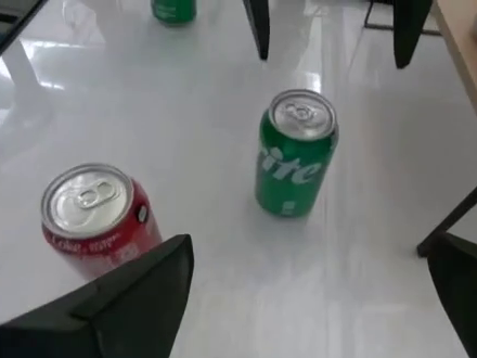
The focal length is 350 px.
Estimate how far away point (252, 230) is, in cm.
36.0
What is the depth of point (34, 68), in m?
0.451
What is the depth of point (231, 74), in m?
0.485
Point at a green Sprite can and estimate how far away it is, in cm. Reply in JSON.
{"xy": [296, 152], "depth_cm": 27.4}
